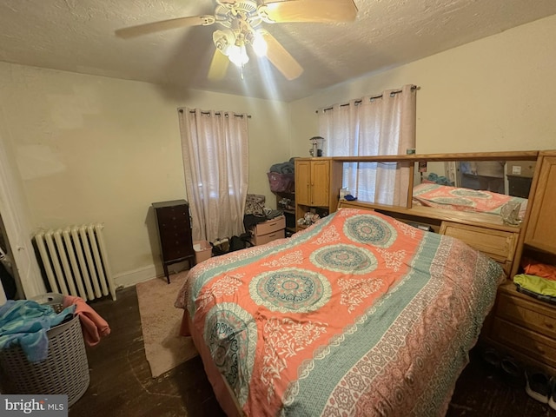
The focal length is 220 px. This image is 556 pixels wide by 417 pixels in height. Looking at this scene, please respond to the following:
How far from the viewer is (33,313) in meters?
1.34

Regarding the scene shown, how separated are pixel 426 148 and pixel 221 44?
207cm

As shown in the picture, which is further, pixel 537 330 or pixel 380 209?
pixel 380 209

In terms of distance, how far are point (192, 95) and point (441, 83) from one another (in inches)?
108

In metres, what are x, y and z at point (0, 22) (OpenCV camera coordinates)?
(-1.72, -1.16, 1.37)

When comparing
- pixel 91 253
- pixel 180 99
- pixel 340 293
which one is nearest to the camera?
pixel 340 293

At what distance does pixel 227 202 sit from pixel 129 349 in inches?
77.9

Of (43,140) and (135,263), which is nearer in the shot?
(43,140)

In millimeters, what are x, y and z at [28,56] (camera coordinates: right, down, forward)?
(-2067, -1262, 1823)

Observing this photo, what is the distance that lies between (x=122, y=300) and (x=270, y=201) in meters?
2.38

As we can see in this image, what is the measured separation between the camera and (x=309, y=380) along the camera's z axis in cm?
84

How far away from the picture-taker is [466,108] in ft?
6.24

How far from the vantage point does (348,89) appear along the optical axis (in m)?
2.74

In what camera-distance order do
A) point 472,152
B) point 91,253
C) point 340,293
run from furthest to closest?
point 91,253 > point 472,152 > point 340,293

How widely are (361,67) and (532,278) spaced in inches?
89.1

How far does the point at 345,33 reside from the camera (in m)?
1.62

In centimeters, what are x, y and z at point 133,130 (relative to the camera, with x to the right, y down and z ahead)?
(-168, -90, 256)

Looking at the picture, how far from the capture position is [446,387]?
1.05m

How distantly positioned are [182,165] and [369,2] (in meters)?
2.51

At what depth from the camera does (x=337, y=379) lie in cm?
83

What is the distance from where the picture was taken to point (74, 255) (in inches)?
86.6

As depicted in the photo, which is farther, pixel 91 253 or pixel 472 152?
pixel 91 253

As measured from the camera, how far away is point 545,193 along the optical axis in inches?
56.0
